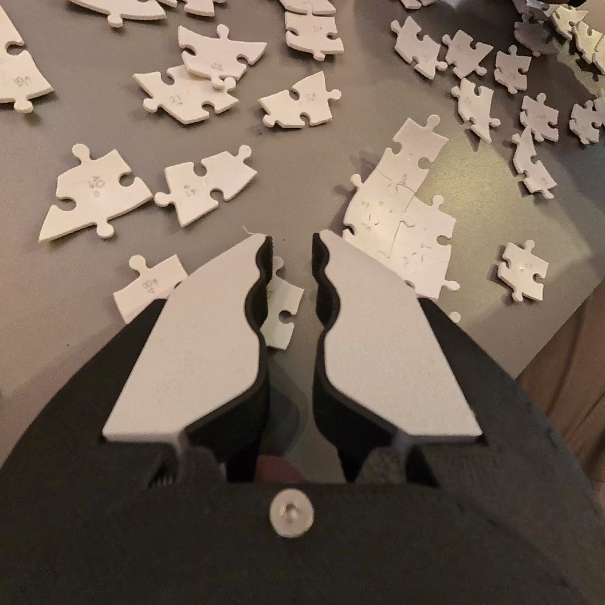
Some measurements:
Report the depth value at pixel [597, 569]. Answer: 5.2 centimeters
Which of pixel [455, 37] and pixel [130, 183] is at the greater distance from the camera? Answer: pixel [455, 37]
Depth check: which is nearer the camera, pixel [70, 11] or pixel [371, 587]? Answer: pixel [371, 587]
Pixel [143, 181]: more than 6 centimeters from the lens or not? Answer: yep
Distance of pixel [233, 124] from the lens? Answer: 15.1 centimeters
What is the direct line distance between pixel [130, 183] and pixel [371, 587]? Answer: 14.1 centimeters
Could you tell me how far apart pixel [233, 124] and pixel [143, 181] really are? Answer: 4.9 centimeters
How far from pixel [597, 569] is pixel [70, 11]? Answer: 22.0 centimeters
